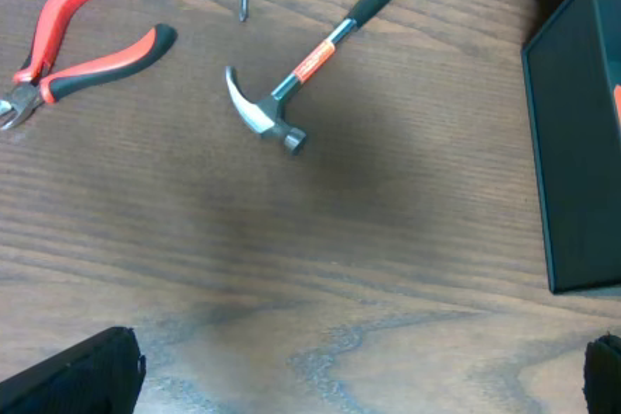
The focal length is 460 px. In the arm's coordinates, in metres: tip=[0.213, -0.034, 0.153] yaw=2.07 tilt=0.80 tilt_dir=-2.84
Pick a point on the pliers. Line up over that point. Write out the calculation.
Pliers: pixel (42, 87)
Spot straight below the gripper: (303, 351)
Error right in the picture ≈ -0.153 m
Error up in the picture ≈ 0.138 m
Picture right, in the arm's axes = (cos(yaw), sin(yaw)) = (cos(2.07), sin(2.07)) = (-0.479, 0.878)
Picture up, in the arm's axes = (-sin(yaw), cos(yaw)) = (-0.878, -0.479)
Move = error right × picture right + error up × picture up = -0.153 × (-0.479, 0.878) + 0.138 × (-0.878, -0.479) = (-0.048, -0.200) m
Goal = tip + move = (0.213, -0.034) + (-0.048, -0.200) = (0.165, -0.234) m
Distance to move = √((-0.048)² + (-0.200)²) = 0.206 m
Lined up to begin with (within 0.02 m)? 0.206 ≥ 0.02, so no
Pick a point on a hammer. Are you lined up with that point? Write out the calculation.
Hammer: pixel (264, 112)
Spot straight below the gripper: (303, 351)
Error right in the picture ≈ -0.031 m
Error up in the picture ≈ 0.135 m
Picture right, in the arm's axes = (cos(yaw), sin(yaw)) = (cos(2.07), sin(2.07)) = (-0.479, 0.878)
Picture up, in the arm's axes = (-sin(yaw), cos(yaw)) = (-0.878, -0.479)
Move = error right × picture right + error up × picture up = -0.031 × (-0.479, 0.878) + 0.135 × (-0.878, -0.479) = (-0.104, -0.092) m
Goal = tip + move = (0.213, -0.034) + (-0.104, -0.092) = (0.109, -0.126) m
Distance to move = √((-0.104)² + (-0.092)²) = 0.139 m
Lined up (within 0.02 m)? 0.139 ≥ 0.02, so no
